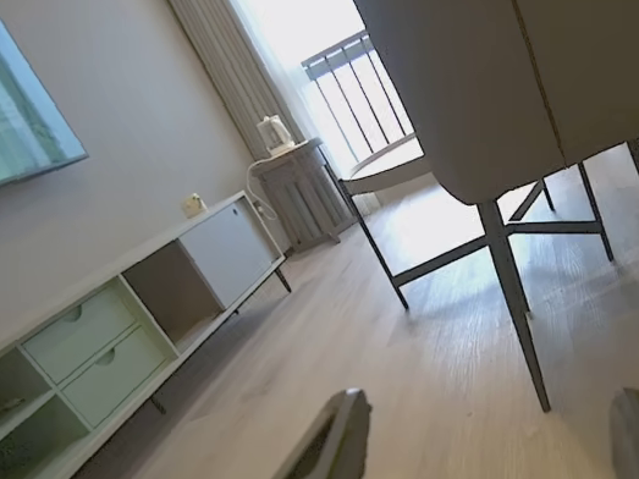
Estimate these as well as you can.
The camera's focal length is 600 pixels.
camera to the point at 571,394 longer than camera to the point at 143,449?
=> no
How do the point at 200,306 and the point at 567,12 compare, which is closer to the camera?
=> the point at 567,12
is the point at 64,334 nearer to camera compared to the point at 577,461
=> no
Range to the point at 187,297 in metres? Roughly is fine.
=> 2.5 m
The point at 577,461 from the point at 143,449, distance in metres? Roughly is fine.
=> 1.5 m
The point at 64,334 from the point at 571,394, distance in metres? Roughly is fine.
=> 1.4 m
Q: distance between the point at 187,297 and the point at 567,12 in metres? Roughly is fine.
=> 1.9 m
